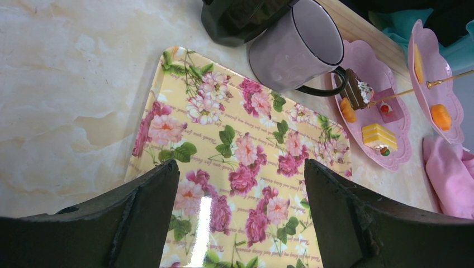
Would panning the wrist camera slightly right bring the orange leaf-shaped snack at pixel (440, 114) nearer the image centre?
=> yes
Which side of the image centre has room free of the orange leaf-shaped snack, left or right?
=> left
